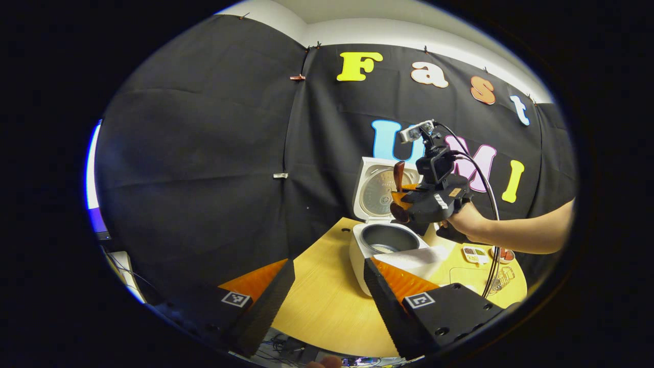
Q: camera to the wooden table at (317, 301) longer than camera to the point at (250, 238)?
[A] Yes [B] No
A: [B] No
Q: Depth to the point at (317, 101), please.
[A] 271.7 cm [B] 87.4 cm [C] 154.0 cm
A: [B] 87.4 cm
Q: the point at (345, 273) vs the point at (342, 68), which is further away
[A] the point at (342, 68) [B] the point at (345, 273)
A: [A] the point at (342, 68)
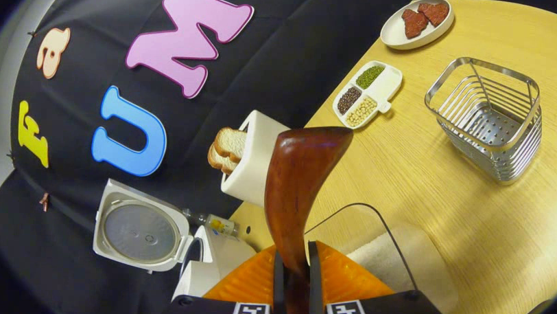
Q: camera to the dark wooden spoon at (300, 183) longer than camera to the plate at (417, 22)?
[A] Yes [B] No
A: [B] No
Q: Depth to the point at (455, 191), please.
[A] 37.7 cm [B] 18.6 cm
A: [B] 18.6 cm
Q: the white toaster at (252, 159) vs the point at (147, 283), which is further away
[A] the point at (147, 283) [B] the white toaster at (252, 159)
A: [A] the point at (147, 283)
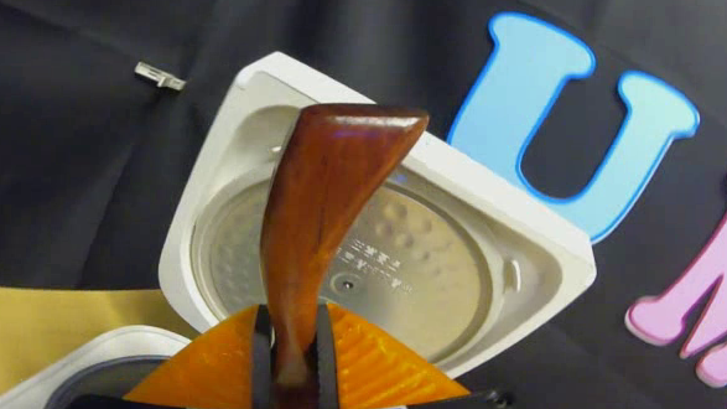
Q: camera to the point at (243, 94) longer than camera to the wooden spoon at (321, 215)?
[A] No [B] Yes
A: [B] Yes
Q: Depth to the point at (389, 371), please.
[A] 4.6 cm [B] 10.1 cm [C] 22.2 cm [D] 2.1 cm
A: [B] 10.1 cm
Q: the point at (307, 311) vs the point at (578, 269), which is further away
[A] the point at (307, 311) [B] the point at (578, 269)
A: [B] the point at (578, 269)
